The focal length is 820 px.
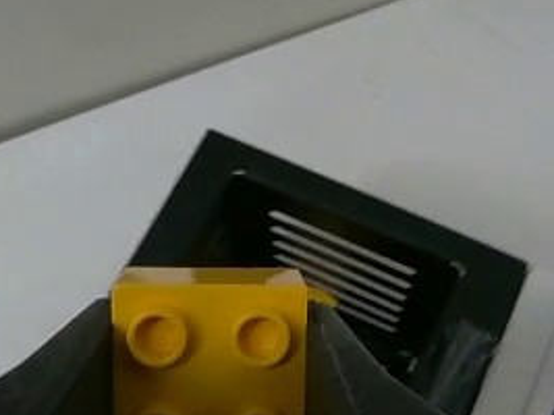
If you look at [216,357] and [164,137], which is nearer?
[216,357]

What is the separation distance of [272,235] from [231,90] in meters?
0.154

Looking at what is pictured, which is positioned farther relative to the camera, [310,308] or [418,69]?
[418,69]

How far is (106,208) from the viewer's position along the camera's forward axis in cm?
39.3

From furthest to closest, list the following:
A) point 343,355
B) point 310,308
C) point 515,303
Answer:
point 515,303 > point 310,308 > point 343,355

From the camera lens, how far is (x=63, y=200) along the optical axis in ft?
1.299

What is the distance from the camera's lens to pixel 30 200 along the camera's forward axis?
396mm

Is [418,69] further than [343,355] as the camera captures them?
Yes

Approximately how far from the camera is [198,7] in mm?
386

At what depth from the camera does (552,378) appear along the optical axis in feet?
0.739

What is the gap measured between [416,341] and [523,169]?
129mm

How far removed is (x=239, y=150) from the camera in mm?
259

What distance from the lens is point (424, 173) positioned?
0.397 metres

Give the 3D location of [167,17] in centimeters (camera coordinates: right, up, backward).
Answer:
(-5.2, 8.9, -38.3)

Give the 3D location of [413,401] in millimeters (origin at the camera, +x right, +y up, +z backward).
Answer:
(16, -23, -98)

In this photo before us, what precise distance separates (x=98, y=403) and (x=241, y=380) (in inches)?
0.88

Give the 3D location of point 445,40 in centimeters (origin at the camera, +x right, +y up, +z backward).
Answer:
(8.7, 8.7, -42.9)

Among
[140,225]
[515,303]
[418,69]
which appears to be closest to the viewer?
[515,303]

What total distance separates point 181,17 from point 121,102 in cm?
5.9

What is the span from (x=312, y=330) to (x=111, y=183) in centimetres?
28.6

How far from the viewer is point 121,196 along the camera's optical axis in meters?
0.396

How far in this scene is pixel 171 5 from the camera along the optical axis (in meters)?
0.377
